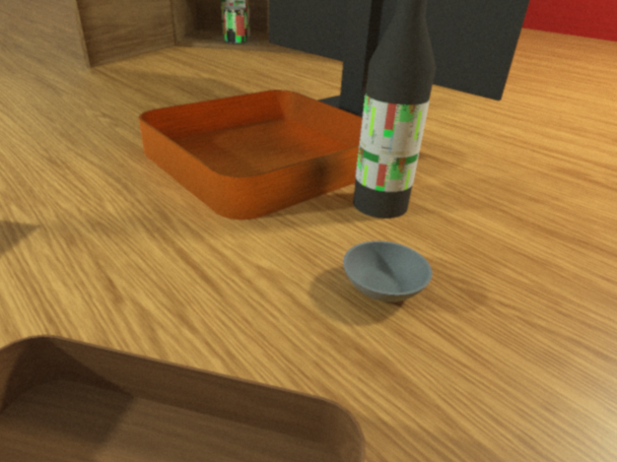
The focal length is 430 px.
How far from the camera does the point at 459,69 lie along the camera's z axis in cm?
73.4

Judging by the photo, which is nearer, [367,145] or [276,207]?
[367,145]

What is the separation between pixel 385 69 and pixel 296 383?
341 mm

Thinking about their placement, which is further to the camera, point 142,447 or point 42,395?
point 42,395

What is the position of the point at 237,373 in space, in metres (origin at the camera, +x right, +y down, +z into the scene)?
(-0.058, 0.116, 0.351)

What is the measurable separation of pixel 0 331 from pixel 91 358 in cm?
12.9

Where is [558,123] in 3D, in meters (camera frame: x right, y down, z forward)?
(0.549, -0.236, 0.955)

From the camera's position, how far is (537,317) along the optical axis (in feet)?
1.394

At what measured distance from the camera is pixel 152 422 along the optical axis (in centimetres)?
30.9

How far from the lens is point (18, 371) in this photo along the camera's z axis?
31.3 cm

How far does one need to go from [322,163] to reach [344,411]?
0.379m

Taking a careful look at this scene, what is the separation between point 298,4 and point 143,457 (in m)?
0.918

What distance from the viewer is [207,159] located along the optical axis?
27.42 inches

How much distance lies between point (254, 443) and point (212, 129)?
0.620m

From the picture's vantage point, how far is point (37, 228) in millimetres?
513

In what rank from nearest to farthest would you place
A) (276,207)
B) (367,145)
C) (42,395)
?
(42,395)
(367,145)
(276,207)

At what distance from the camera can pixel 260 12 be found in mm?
1669

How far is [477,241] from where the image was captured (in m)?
0.535

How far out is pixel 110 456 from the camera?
0.287 m

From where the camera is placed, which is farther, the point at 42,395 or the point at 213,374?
the point at 42,395

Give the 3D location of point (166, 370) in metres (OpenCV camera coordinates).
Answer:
(-0.098, 0.096, 0.299)

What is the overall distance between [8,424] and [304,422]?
0.206 metres

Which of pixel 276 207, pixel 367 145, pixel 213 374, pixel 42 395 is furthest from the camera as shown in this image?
pixel 276 207
